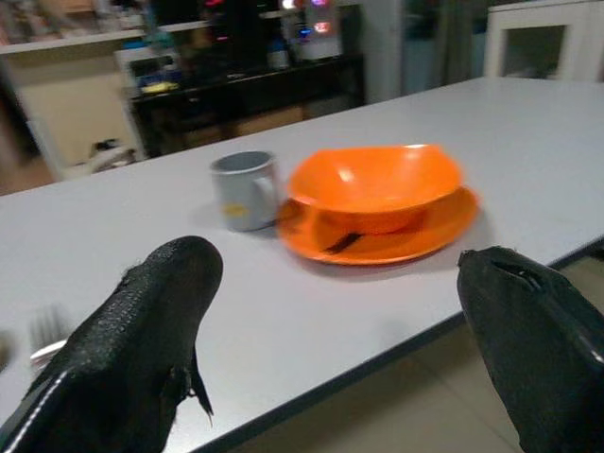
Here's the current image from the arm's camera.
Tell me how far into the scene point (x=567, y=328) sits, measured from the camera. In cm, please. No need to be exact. 6
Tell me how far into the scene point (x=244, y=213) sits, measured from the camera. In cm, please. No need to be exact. 44
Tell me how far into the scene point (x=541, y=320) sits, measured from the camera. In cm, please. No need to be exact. 7
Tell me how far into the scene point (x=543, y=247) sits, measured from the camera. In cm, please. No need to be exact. 35
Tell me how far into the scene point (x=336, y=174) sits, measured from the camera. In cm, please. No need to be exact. 48
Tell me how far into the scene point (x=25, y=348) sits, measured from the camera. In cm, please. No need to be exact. 32
